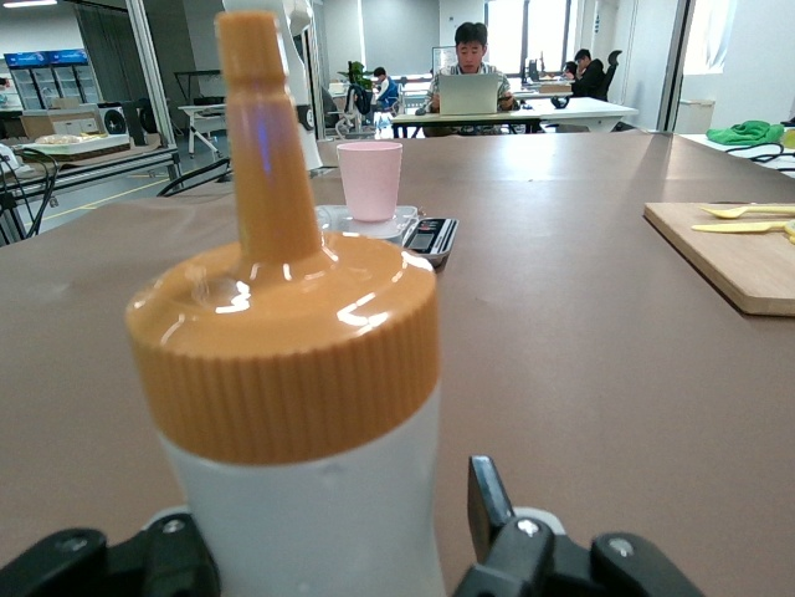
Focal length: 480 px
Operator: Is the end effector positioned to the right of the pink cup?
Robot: Yes
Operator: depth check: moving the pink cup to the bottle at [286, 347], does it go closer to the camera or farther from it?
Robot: closer
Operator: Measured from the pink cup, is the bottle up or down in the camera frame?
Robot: down
